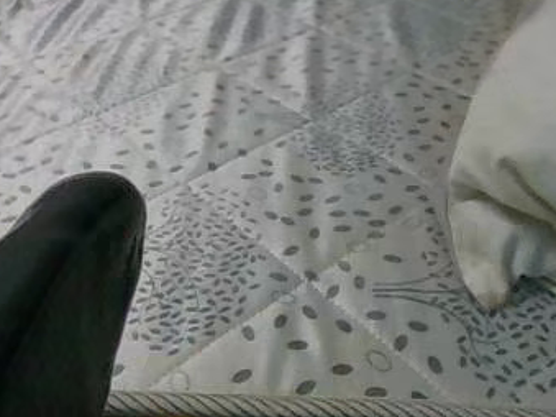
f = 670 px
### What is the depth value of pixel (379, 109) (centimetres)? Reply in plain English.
From the viewpoint of this photo, pixel (379, 109) is 43.7 centimetres away.

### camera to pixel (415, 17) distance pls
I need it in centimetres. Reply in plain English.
The distance between the lens and pixel (415, 17) is 54.6 centimetres.

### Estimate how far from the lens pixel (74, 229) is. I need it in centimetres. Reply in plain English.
Looking through the camera, pixel (74, 229) is about 8.1 centimetres away.

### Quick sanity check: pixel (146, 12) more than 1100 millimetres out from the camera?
no

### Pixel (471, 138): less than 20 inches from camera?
yes

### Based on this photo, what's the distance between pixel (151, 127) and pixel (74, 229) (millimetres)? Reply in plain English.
Measured in 3D, the distance from pixel (151, 127) to pixel (74, 229) is 355 millimetres.

